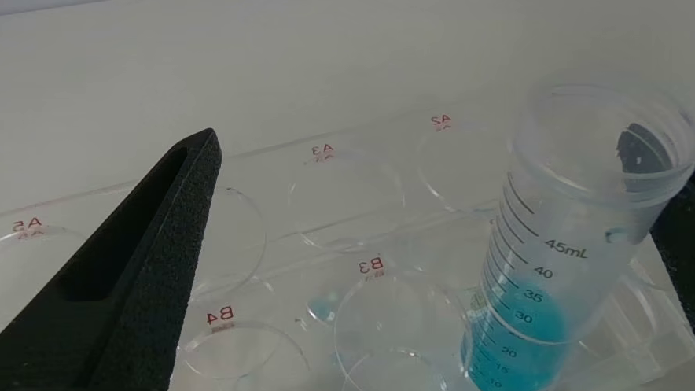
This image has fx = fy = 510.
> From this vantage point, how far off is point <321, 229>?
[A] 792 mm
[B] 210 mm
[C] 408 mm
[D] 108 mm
B
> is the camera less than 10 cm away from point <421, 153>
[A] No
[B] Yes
A
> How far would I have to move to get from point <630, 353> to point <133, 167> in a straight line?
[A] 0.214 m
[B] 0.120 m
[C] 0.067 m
A
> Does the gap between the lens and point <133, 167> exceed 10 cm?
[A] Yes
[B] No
A
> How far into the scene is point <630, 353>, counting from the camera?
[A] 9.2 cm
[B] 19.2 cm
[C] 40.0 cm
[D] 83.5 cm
B
